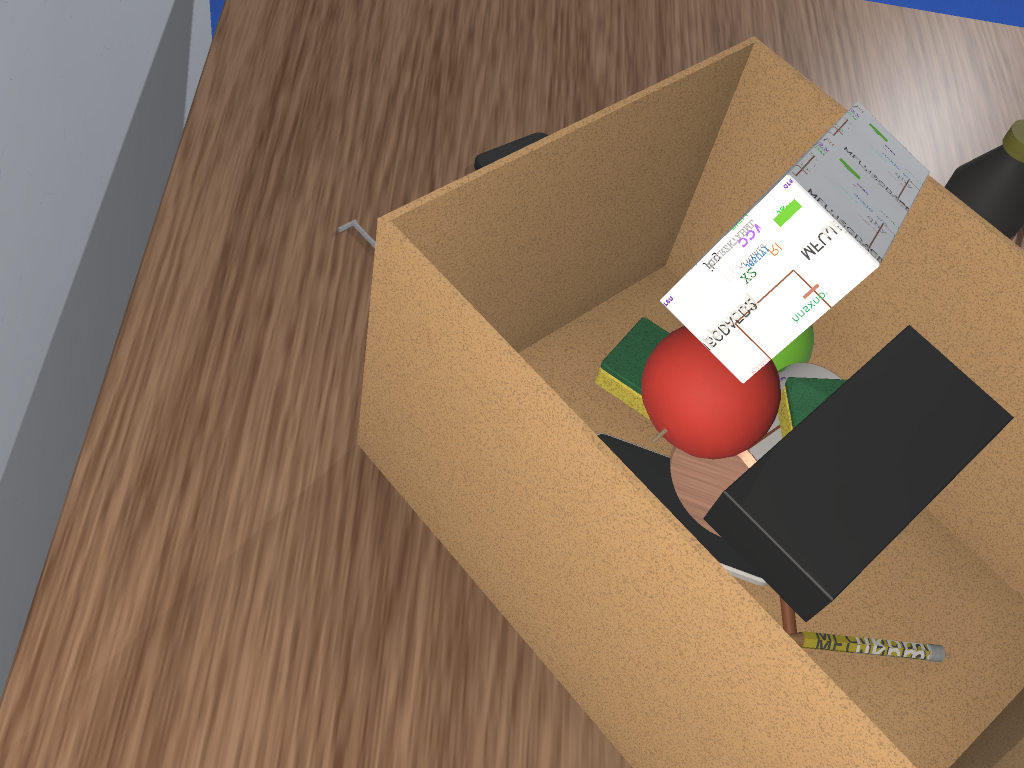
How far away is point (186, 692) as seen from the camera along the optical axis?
2.173ft

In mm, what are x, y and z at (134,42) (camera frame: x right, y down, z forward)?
(-312, -282, 953)

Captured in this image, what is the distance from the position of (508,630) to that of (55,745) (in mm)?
266

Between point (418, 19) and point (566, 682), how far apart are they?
630mm

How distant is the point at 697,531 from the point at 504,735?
0.19m

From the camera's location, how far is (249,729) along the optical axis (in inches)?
25.82

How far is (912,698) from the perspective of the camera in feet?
2.39

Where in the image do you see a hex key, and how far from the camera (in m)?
[359, 229], 0.883 m

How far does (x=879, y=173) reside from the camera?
1.998 ft

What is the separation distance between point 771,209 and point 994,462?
1.035 ft

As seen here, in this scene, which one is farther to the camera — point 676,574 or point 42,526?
point 42,526

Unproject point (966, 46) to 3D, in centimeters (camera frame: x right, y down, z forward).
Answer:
(45.5, -33.8, 115.6)

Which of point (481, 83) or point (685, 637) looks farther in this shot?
point (481, 83)

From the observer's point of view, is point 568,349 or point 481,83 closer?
point 568,349

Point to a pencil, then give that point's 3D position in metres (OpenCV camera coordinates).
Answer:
(869,646), at (0.225, 0.165, 0.727)

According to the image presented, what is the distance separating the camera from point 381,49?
1013 mm

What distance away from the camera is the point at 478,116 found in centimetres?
98.3

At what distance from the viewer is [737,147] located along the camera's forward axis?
31.21 inches

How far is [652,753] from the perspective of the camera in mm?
648
